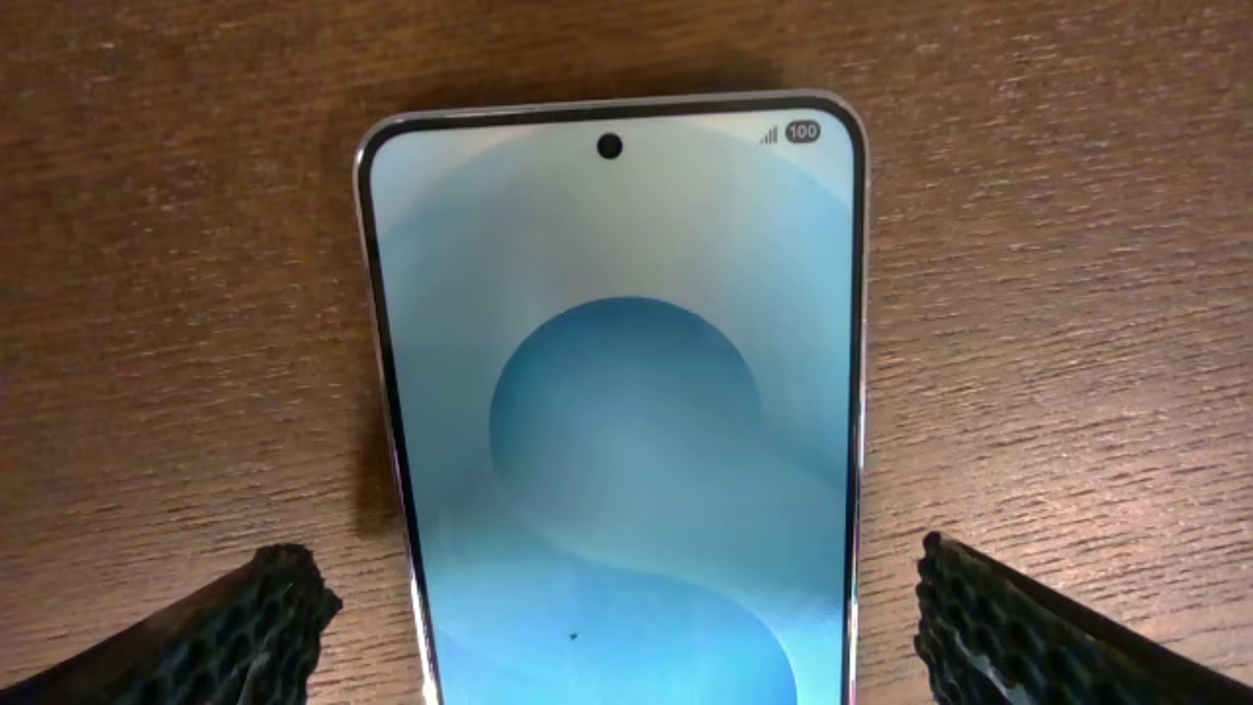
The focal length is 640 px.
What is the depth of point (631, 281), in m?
0.090
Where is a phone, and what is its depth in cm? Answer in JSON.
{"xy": [615, 241], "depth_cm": 8.9}
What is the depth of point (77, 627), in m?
0.110
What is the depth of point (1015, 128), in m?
0.097
